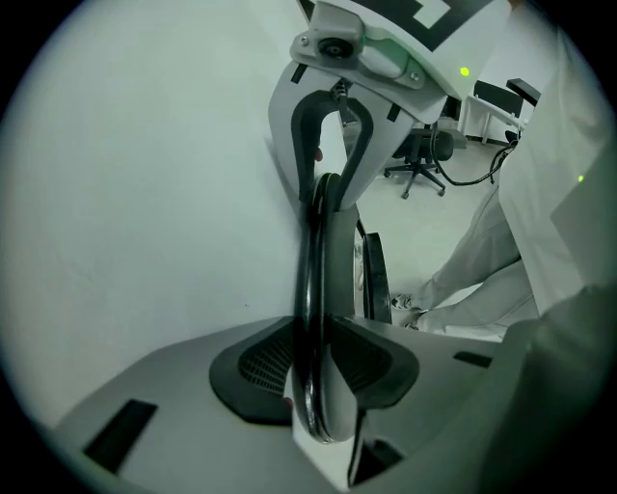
[request] Estimate depth: point [396, 229]. I need it in centimeters.
[reply] Roughly 115.0 cm.
[request] How far apart are point [408, 235] and point [426, 227] in real space, point to point (centimeters)?
[reply] The distance is about 19.4 cm.
[request] How far away does point [432, 234] sit from the point where this was shot (centimeters)?
[reply] It's about 100.4 cm away.
